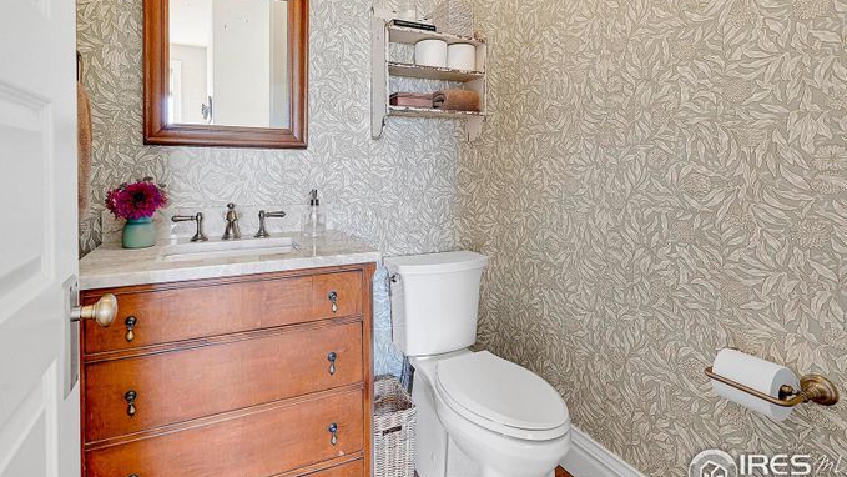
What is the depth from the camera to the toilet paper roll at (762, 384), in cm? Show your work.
Edges: (714, 356), (796, 392)
Physical size across the line of sight ≈ 21.9 cm
Apparent size = √((796 − 714)² + (392 − 356)²) = 90 px
Focal length ≈ 420 px
Distance = focal length × physical size ÷ apparent size = 420 × 21.9 ÷ 90 = 102.2 cm
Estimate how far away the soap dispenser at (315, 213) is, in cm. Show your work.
Edges: (314, 188), (314, 237)
Physical size across the line of sight ≈ 18.1 cm
Apparent size = 237 − 188 = 49 px
Distance = focal length × physical size ÷ apparent size = 420 × 18.1 ÷ 49 = 155.1 cm
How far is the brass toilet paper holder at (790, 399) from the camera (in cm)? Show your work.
Edges: (712, 380), (838, 390)
Physical size across the line of sight ≈ 29.9 cm
Apparent size = √((838 − 712)² + (390 − 380)²) = 126 px
Distance = focal length × physical size ÷ apparent size = 420 × 29.9 ÷ 126 = 99.7 cm
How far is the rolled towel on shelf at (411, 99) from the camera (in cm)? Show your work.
Edges: (389, 98), (433, 101)
Physical size across the line of sight ≈ 18.5 cm
Apparent size = √((433 − 389)² + (101 − 98)²) = 44 px
Distance = focal length × physical size ÷ apparent size = 420 × 18.5 ÷ 44 = 176.6 cm
